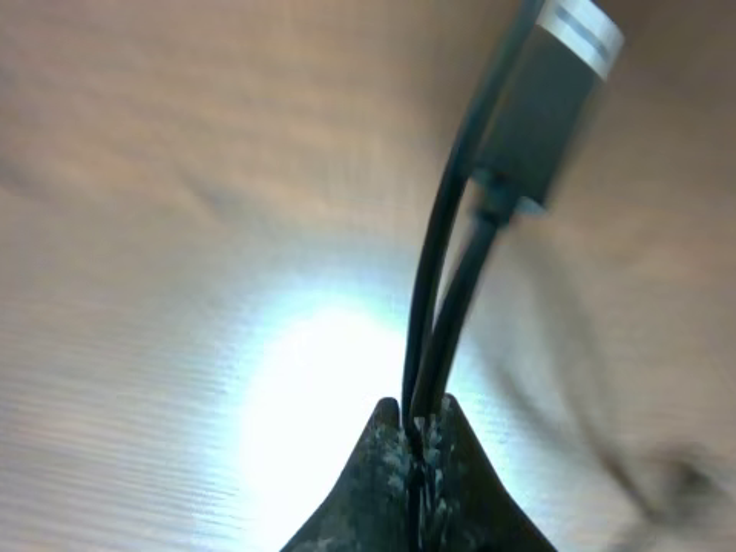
which farther the spot at pixel column 8, row 365 vs the spot at pixel column 566, row 361 ... the spot at pixel column 8, row 365
the spot at pixel column 223, row 299 camera depth ... 7.6 in
lens-to-spot at pixel column 25, row 146 distance ... 7.6 in
lens-to-spot at pixel column 358, row 137 distance ... 6.8 in
line length the spot at pixel column 8, row 365 to the spot at pixel column 566, row 361 ... 8.7 in
depth at the spot at pixel column 528, row 269 ... 6.8 in
the spot at pixel column 407, row 328 camera distance ... 7.2 in
